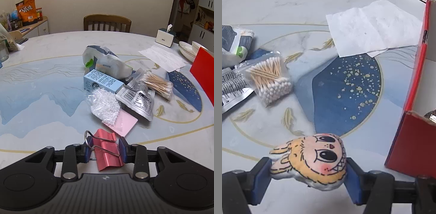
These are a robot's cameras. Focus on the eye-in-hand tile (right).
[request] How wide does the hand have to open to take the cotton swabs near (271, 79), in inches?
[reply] Roughly 2.5 in
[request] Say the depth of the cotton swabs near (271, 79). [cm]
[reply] Roughly 31.9 cm
